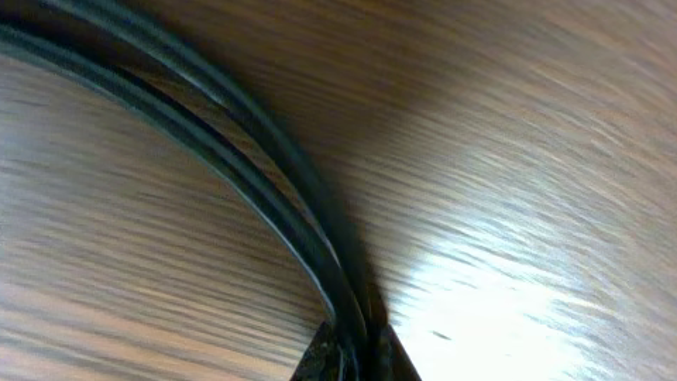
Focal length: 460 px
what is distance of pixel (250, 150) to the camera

about 8.2 centimeters

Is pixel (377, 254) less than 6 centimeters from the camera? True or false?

false

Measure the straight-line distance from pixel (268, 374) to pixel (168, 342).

about 2.3 centimeters

